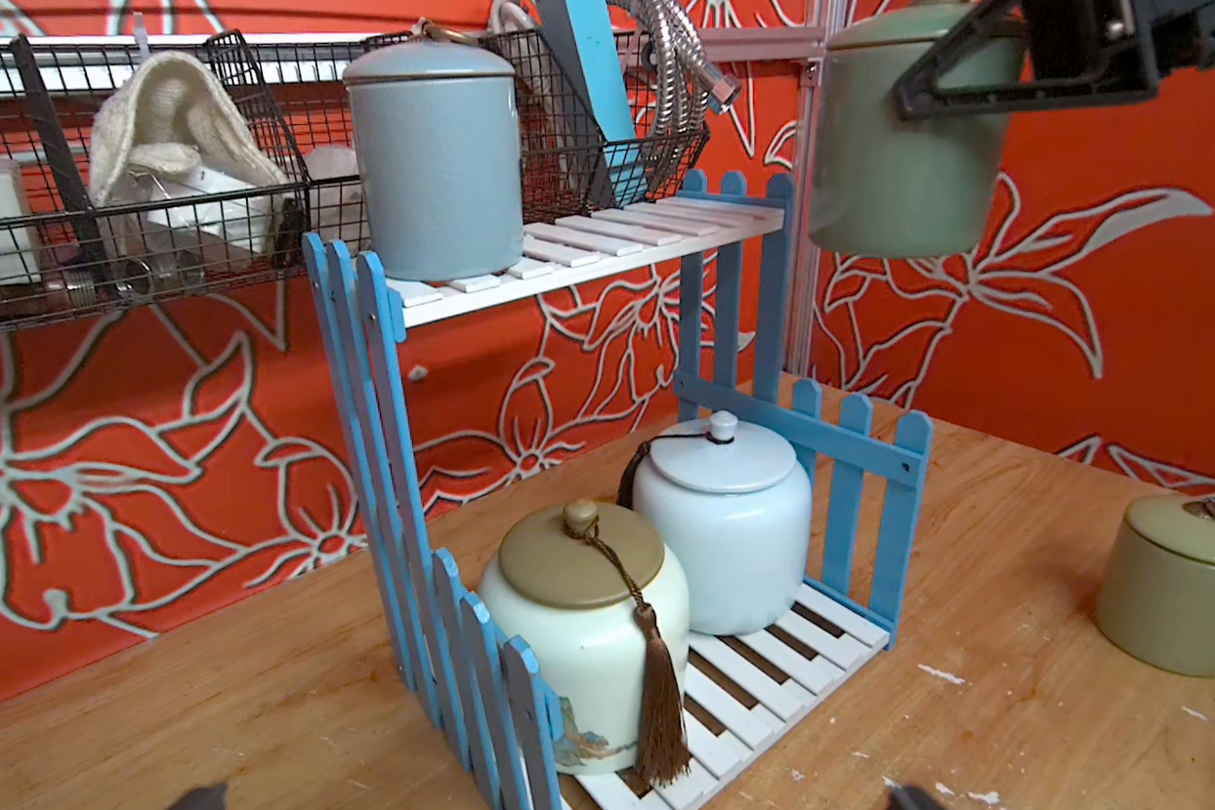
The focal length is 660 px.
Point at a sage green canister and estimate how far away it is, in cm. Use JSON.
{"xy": [1201, 563], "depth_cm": 40.2}
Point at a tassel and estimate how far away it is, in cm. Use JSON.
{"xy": [661, 709], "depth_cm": 34.9}
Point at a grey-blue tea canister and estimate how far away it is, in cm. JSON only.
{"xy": [433, 94], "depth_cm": 27.5}
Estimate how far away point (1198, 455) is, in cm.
65.5
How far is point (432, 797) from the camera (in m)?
0.391
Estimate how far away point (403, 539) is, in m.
0.373
